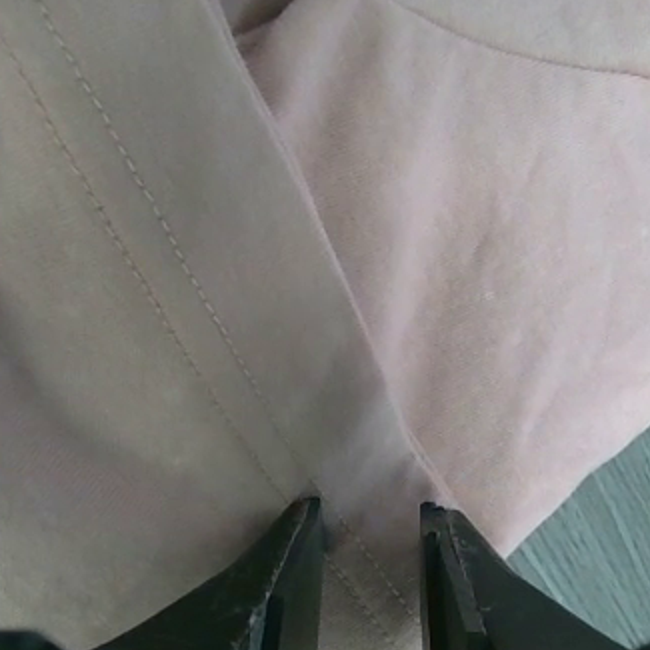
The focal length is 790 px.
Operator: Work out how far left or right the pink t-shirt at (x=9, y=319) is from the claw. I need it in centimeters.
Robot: 5cm left.
